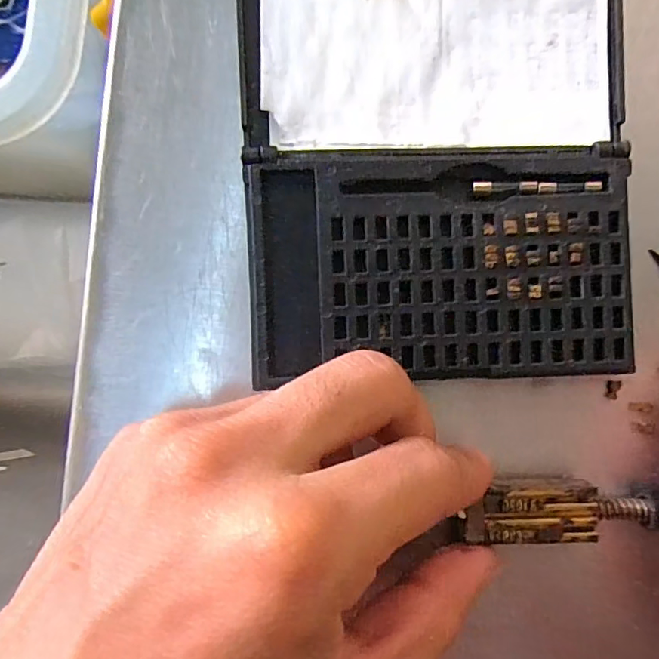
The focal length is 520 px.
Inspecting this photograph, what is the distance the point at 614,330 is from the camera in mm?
149

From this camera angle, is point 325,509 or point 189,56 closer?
point 325,509

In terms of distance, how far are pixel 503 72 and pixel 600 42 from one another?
1.26 inches

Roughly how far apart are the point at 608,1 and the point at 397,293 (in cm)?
11.2

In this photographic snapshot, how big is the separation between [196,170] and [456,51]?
8.7 cm

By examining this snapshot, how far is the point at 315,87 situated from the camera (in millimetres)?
154

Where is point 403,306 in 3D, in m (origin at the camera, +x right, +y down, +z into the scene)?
(0.022, -0.007, 0.149)

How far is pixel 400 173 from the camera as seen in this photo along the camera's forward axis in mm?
149

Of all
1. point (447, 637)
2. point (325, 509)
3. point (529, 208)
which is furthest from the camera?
point (529, 208)

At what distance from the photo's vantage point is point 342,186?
14.9 centimetres

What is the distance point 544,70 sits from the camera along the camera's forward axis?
6.13 inches

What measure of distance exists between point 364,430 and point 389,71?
10.8 centimetres

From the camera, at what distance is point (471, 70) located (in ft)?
0.510

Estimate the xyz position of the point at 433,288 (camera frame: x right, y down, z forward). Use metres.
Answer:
(0.030, -0.012, 0.149)

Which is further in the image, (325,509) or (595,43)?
(595,43)

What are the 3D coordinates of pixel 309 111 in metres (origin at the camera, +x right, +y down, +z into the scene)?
(-0.006, -0.065, 0.155)

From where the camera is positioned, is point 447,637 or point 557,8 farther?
point 557,8

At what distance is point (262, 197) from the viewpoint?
0.149 m

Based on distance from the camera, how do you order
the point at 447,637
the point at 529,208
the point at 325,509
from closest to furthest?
the point at 325,509
the point at 447,637
the point at 529,208

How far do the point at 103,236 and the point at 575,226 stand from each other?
0.461 ft

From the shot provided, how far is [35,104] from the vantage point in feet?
0.774

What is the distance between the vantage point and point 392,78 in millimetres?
155

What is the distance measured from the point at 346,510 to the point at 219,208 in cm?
11.1
